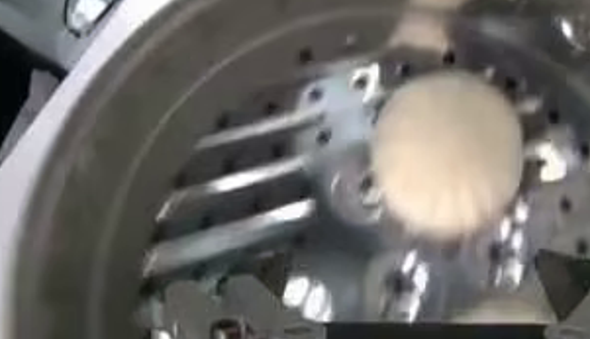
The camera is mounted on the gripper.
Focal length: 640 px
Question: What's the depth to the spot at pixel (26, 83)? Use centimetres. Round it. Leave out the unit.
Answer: 100

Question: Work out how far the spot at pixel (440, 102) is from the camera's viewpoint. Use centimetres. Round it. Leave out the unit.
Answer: 29

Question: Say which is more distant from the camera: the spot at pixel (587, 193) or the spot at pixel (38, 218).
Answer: spot at pixel (587, 193)

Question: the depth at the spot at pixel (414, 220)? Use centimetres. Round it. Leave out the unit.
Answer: 30

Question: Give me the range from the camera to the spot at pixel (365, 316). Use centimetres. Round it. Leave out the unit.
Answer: 32

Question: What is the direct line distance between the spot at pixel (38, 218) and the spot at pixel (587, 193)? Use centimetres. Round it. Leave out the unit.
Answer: 25

